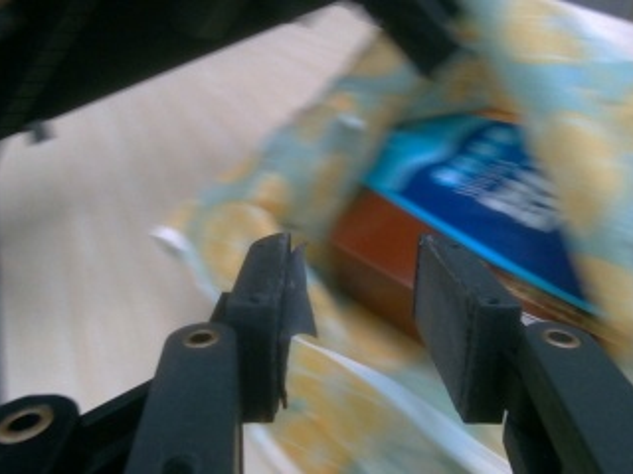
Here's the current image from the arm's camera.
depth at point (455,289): 8 centimetres
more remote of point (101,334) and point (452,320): point (101,334)
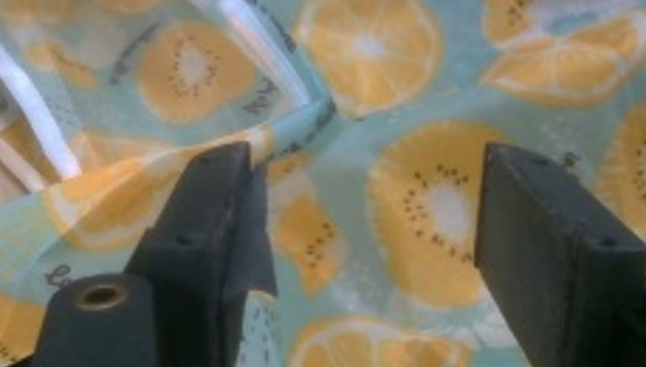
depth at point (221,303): 7 centimetres
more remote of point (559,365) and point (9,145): point (9,145)
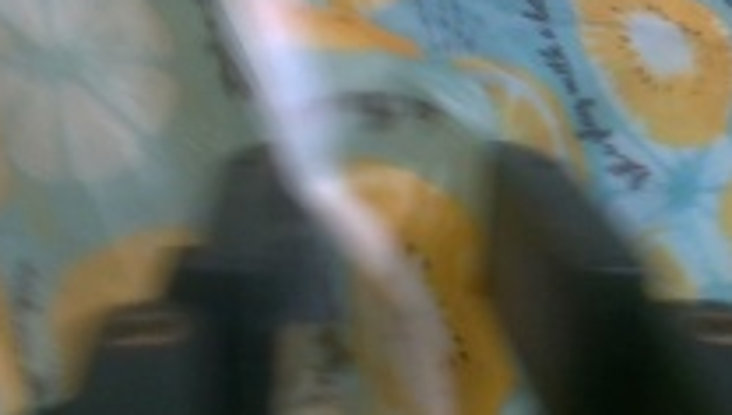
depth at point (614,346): 7 centimetres
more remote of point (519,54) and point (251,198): point (519,54)
